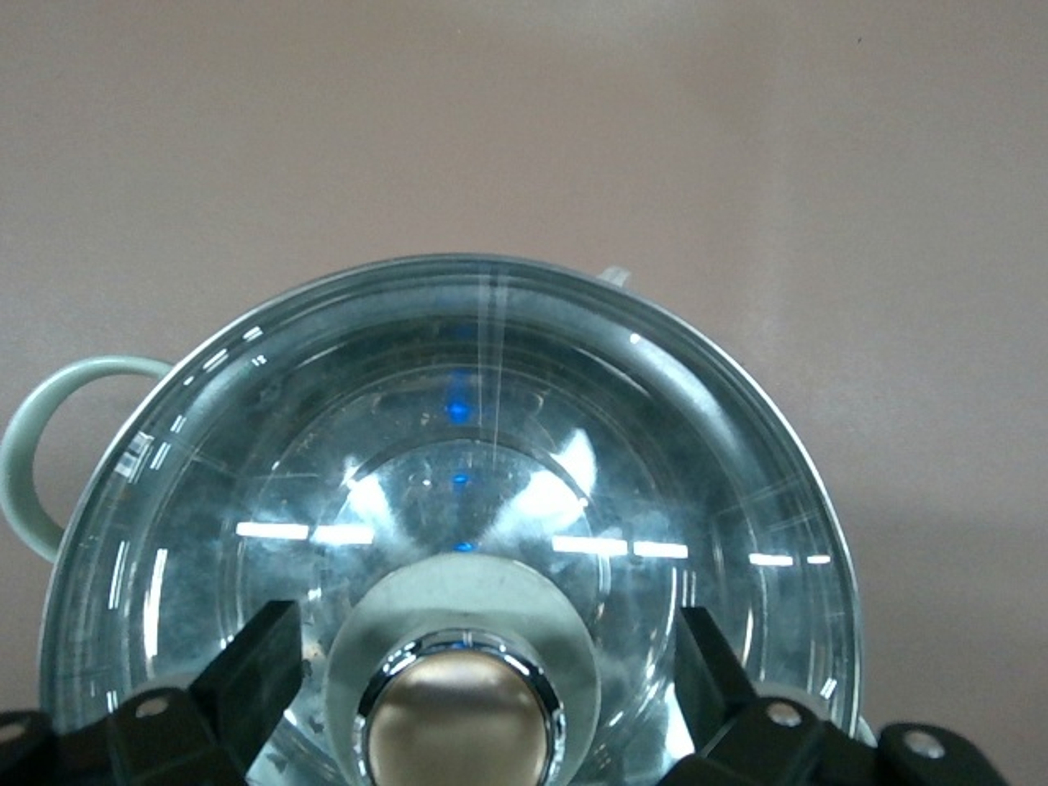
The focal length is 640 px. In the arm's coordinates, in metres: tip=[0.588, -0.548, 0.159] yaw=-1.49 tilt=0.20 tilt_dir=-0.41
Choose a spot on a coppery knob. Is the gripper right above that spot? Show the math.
Coppery knob: at (460, 721)
Spot straight below the gripper: (489, 640)
Gap right in the image ≈ -0.008 m
Gap up in the image ≈ -0.007 m
Image right, in the arm's axes = (cos(yaw), sin(yaw)) = (cos(-1.49), sin(-1.49)) = (0.081, -0.997)
Image up, in the arm's axes = (-sin(yaw), cos(yaw)) = (0.997, 0.081)
Move = gap right × image right + gap up × image up = -0.008 × (0.081, -0.997) + (-0.007) × (0.997, 0.081) = (-0.008, 0.007) m
New position = tip + move = (0.588, -0.548) + (-0.008, 0.007) = (0.580, -0.541) m
Distance to move = √((-0.008)² + 0.007²) = 0.011 m
Lined up (within 0.02 m)? 0.011 < 0.02, so yes
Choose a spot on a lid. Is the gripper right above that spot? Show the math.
Lid: at (492, 426)
Spot straight below the gripper: (489, 640)
Gap right in the image ≈ 0.003 m
Gap up in the image ≈ 0.057 m
Image right, in the arm's axes = (cos(yaw), sin(yaw)) = (cos(-1.49), sin(-1.49)) = (0.081, -0.997)
Image up, in the arm's axes = (-sin(yaw), cos(yaw)) = (0.997, 0.081)
Move = gap right × image right + gap up × image up = 0.003 × (0.081, -0.997) + 0.057 × (0.997, 0.081) = (0.057, 0.002) m
New position = tip + move = (0.588, -0.548) + (0.057, 0.002) = (0.645, -0.546) m
Distance to move = √(0.057² + 0.002²) = 0.057 m
Lined up (within 0.02 m)? 0.057 ≥ 0.02, so no
